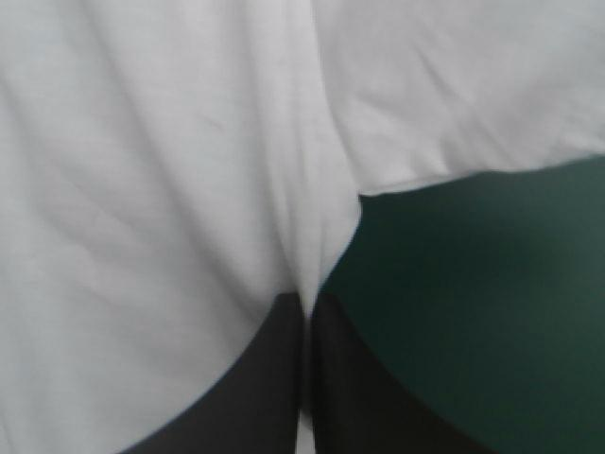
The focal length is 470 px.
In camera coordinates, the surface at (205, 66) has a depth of 12.1 cm.
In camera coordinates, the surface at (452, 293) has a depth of 12.9 cm.
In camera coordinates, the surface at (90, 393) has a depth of 15.5 cm.
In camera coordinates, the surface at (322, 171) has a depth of 12.1 cm.
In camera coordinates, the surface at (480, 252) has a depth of 12.5 cm.
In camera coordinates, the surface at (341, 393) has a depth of 7.5 cm.
